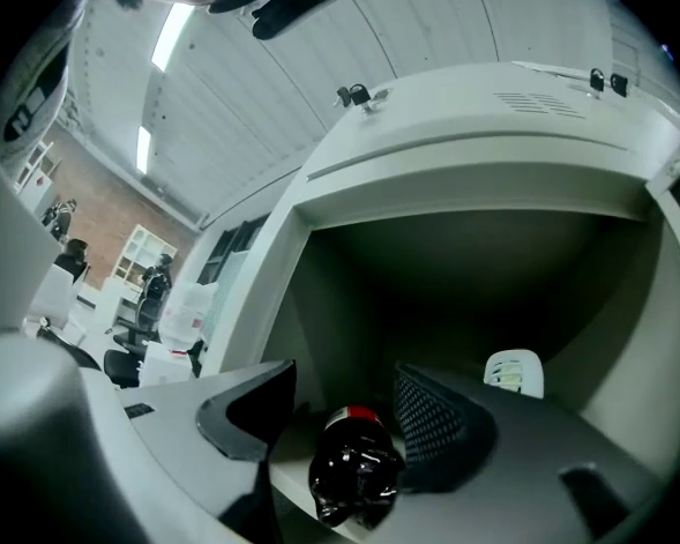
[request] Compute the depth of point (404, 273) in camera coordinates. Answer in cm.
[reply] It's roughly 23.9 cm from the lens.
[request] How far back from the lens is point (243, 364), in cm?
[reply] Close to 10.1 cm.
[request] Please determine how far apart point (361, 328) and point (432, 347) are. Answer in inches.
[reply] My estimate is 7.7 in.
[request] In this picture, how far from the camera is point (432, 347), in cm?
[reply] The camera is 35.4 cm from point (432, 347).
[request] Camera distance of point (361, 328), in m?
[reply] 0.299 m from the camera.
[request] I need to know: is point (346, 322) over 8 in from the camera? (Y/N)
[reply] Y
